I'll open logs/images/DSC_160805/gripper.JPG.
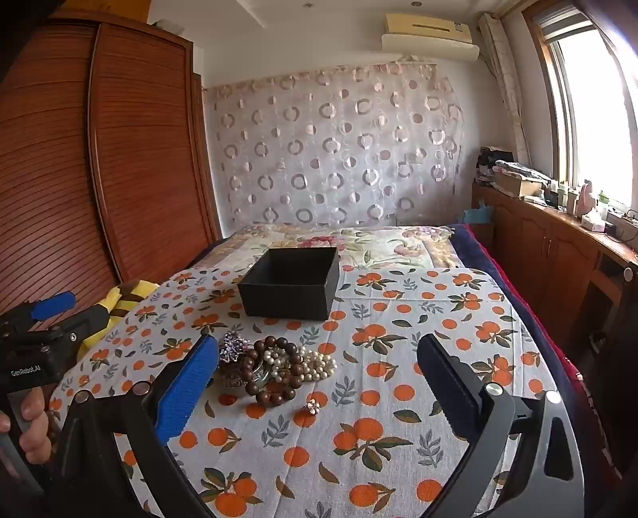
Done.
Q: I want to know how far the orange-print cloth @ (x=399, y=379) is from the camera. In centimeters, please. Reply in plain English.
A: It's about 23cm away.
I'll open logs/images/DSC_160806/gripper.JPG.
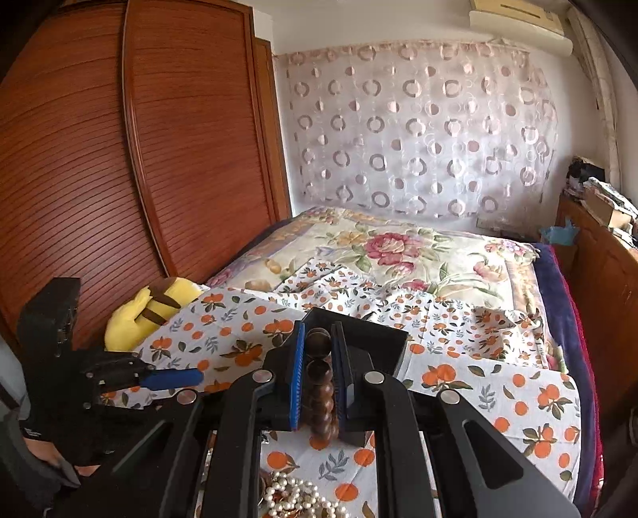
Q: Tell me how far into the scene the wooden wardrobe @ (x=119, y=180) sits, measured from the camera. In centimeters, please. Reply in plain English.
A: Estimated at 61cm.
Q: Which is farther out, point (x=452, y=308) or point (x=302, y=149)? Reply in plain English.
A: Point (x=302, y=149) is the more distant one.
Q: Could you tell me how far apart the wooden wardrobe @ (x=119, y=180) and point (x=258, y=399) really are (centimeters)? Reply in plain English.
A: approx 93cm
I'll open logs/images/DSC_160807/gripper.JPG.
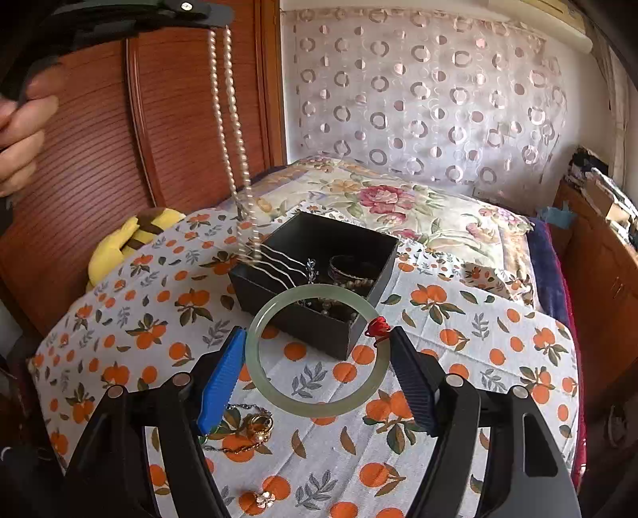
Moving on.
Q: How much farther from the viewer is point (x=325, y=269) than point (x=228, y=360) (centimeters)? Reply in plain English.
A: Around 22cm, I think.
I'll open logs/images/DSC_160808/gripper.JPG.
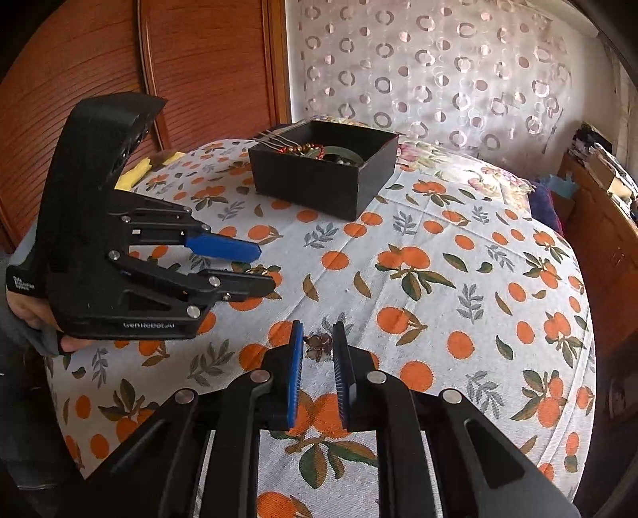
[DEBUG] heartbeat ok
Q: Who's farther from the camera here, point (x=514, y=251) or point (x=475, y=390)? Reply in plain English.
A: Point (x=514, y=251) lies farther out.
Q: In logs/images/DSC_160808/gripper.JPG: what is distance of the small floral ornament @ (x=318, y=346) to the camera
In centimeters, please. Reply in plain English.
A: Approximately 15cm.
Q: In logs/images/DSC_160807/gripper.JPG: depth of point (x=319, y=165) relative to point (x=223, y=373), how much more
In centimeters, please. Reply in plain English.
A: My estimate is 121cm.
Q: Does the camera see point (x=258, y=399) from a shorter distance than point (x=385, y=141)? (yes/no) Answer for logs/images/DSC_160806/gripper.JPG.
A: yes
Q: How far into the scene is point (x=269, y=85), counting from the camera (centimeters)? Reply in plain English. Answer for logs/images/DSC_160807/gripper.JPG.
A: Looks like 105cm.
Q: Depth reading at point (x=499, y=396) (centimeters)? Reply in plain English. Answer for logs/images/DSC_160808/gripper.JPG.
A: Maybe 11cm.
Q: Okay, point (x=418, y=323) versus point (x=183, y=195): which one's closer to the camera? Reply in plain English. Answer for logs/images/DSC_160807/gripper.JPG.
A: Point (x=418, y=323), I think.
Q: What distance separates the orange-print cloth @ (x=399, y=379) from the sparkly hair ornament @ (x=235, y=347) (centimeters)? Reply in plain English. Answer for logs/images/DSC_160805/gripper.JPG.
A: Somewhere around 19cm.
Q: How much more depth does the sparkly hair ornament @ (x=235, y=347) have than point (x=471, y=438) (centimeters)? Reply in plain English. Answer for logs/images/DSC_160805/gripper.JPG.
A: Roughly 22cm.
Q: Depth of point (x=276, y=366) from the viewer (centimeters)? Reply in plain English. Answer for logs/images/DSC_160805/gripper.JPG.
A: 25cm from the camera.
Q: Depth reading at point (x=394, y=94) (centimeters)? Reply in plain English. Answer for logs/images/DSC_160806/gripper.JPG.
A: Around 147cm.
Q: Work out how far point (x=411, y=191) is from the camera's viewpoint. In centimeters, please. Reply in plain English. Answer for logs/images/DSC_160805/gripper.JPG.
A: Estimated at 200cm.
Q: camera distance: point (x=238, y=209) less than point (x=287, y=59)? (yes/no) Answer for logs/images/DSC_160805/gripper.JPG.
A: no
